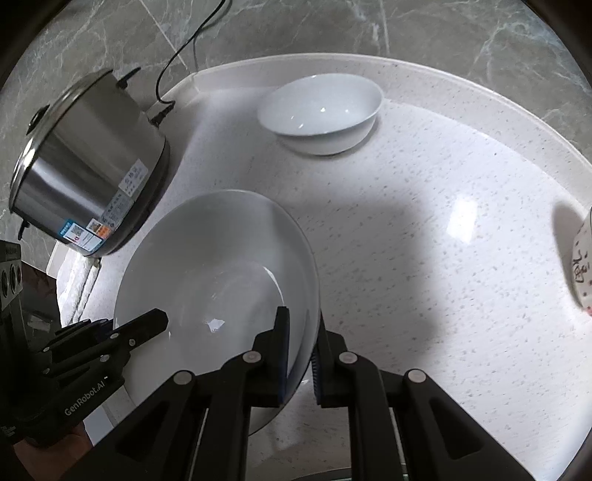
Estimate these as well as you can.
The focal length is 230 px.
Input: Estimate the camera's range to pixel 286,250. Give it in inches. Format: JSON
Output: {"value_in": 5.4}
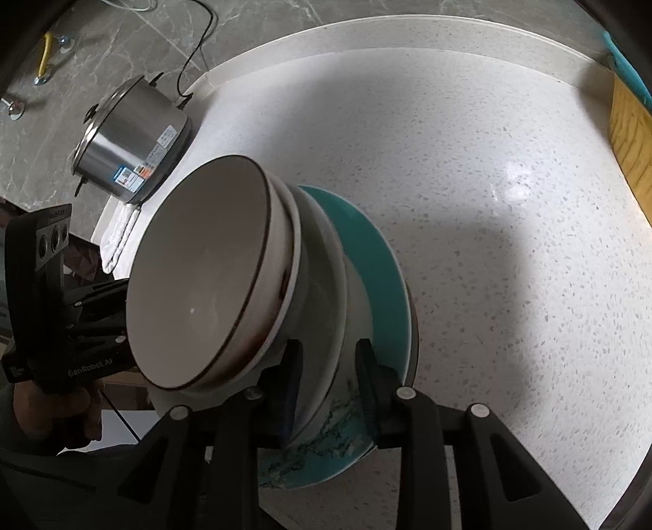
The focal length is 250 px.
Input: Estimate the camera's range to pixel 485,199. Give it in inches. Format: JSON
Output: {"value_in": 5.8}
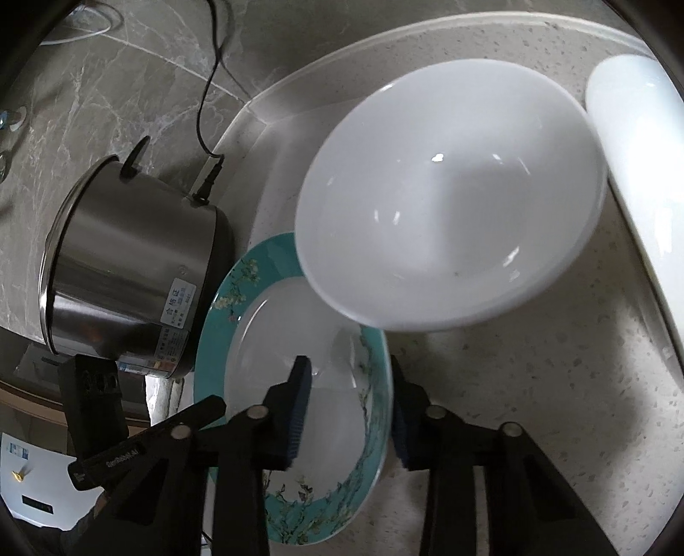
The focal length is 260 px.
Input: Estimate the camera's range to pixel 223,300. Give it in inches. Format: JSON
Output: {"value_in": 8.4}
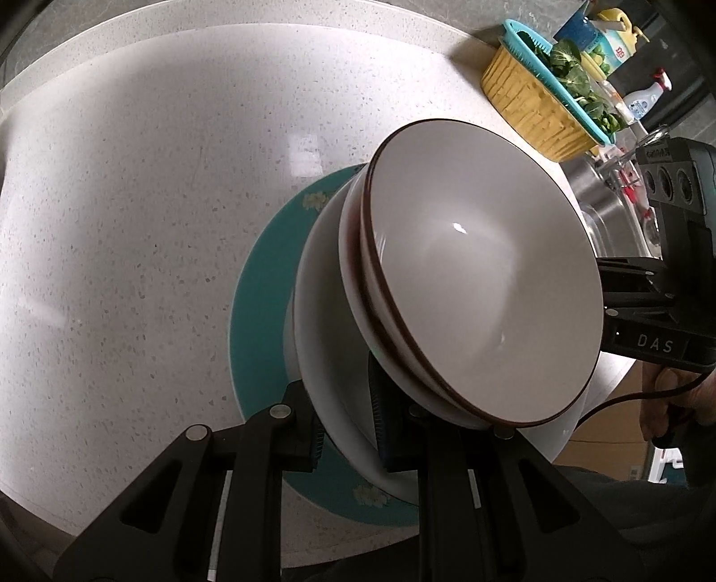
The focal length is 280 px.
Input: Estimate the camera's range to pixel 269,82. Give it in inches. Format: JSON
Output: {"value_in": 7.9}
